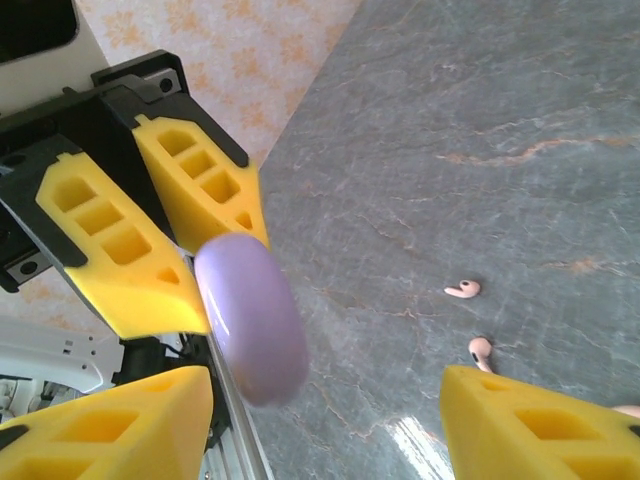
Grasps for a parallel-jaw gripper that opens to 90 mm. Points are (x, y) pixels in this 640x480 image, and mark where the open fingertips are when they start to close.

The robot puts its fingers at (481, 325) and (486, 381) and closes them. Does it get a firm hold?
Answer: Yes

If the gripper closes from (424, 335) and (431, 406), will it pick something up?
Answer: No

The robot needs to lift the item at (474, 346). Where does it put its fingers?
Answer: [[480, 392], [484, 313]]

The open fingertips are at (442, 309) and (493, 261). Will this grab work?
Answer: No

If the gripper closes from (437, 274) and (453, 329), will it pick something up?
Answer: No

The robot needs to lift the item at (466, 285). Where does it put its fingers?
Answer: [[470, 276], [470, 305]]

